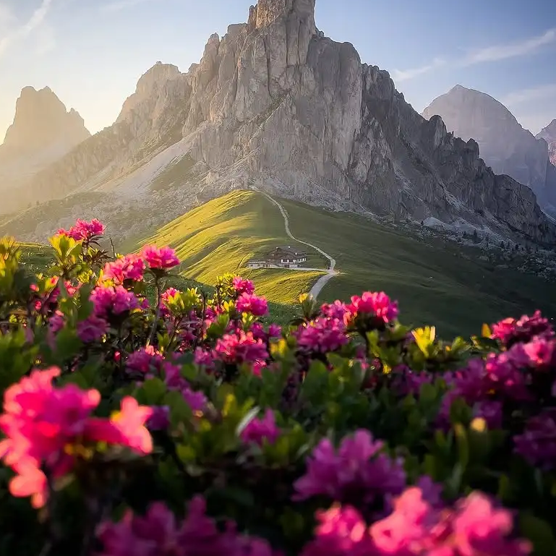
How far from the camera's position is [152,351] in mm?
3989

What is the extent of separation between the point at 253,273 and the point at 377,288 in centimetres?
1400

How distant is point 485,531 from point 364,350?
3123 mm

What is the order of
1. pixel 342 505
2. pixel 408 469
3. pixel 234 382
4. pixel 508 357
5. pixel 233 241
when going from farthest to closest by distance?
pixel 233 241
pixel 234 382
pixel 508 357
pixel 408 469
pixel 342 505

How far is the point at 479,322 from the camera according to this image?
52.0 m

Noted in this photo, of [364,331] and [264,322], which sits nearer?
[364,331]

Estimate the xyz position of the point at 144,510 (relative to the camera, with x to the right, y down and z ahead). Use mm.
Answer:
(-592, 1036, 2152)

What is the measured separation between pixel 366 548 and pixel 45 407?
0.95 metres

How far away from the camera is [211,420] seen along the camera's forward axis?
2032 millimetres

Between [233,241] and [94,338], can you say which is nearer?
[94,338]

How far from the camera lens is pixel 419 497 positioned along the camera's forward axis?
4.18 ft

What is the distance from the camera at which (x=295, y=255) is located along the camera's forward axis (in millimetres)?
67571

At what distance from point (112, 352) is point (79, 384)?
4.94 feet

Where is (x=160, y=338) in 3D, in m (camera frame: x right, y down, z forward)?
(-1.12, 0.58, 4.71)

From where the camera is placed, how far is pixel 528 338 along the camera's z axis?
3.21 metres

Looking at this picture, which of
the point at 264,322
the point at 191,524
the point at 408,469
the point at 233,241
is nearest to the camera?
the point at 191,524

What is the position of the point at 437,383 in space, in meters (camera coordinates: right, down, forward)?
(1.00, 0.67, 3.11)

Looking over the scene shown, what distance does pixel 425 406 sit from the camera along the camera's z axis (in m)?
2.88

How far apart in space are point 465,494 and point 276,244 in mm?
70765

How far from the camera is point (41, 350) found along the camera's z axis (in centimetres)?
312

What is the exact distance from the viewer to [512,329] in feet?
10.7

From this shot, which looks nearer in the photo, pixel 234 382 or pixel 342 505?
pixel 342 505

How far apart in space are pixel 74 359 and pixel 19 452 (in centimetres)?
282
